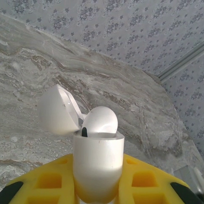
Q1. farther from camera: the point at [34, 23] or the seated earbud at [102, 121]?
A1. the point at [34, 23]

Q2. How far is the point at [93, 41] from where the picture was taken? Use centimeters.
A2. roughly 60.4 cm

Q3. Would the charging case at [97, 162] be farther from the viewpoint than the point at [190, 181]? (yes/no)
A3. no

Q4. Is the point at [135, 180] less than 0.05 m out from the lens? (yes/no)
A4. no

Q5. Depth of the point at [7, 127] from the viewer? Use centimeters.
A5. roughly 27.7 cm

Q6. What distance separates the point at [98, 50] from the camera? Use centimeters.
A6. roughly 64.8 cm

